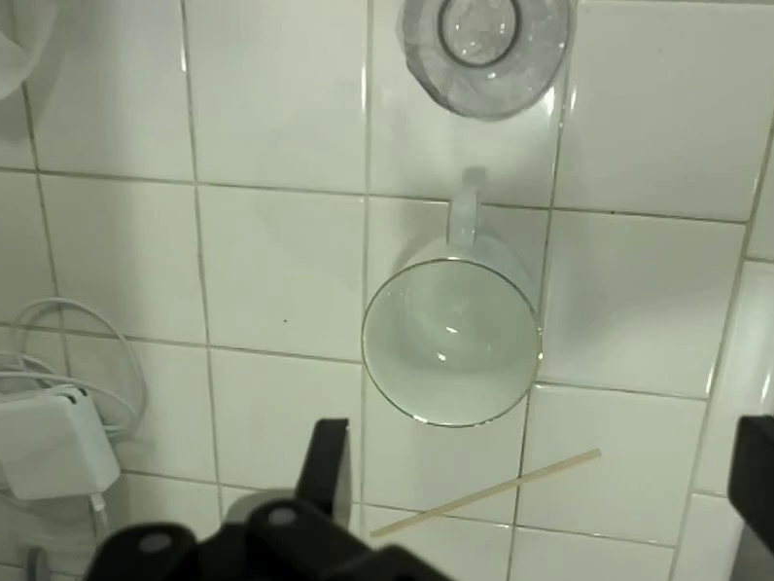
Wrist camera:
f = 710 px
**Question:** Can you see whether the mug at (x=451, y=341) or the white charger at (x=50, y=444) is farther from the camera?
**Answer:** the white charger

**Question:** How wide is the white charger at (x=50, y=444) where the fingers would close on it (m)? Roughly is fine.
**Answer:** about 0.08 m

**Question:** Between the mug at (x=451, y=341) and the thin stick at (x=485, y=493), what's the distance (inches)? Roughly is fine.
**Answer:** about 6 in

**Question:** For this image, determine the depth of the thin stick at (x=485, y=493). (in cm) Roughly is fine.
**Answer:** about 49 cm

